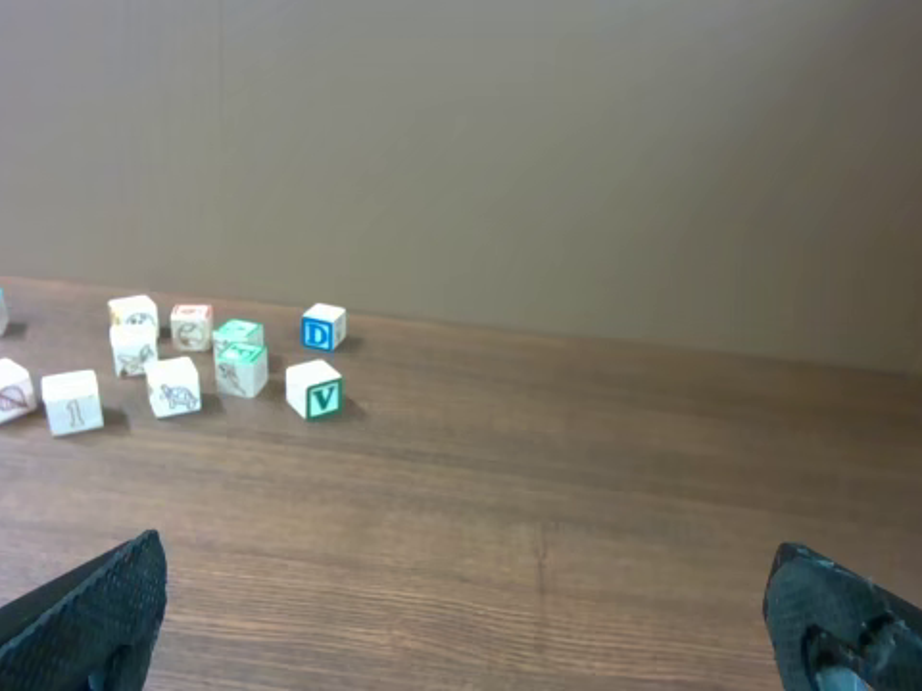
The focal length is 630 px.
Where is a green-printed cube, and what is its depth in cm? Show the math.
Location: (244, 357)
Edge pixels: (242, 344), (242, 396)
Size in the image = 396 - 344 = 52 px
Actual size ≈ 3.9 cm
Distance from the camera = focal length * actual size / size in the image = 630 * 3.9 / 52 = 47.2 cm
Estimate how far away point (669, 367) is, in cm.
59.8
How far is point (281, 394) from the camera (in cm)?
47.4
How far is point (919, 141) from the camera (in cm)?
55.3
